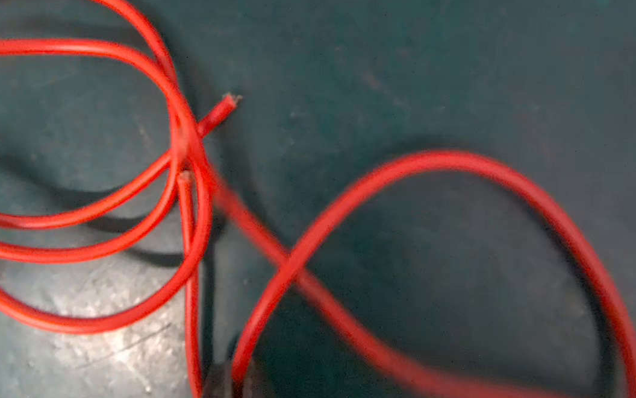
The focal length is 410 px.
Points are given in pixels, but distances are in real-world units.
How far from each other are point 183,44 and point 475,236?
0.251 feet

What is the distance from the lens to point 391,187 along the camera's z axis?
95 mm

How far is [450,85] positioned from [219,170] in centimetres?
5.4

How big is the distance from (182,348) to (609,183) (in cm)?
9.9

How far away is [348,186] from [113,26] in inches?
2.65

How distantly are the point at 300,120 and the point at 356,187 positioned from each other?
0.062 feet

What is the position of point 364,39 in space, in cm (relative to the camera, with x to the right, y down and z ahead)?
(1.0, -3.3, 9.1)

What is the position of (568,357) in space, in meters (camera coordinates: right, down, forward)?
(0.050, 0.030, 0.100)

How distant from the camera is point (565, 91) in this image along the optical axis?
9.3 centimetres

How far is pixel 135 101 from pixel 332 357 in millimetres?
73

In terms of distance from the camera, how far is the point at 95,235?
9.5cm

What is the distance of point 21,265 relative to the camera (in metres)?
0.096

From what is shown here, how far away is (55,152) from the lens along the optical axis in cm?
9.2

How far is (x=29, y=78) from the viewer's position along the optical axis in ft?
0.294

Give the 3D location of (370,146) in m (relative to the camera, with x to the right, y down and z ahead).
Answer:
(0.011, -0.011, 0.094)

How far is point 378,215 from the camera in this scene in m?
0.096

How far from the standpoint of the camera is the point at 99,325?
0.083 meters

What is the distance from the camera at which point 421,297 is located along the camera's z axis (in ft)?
0.323
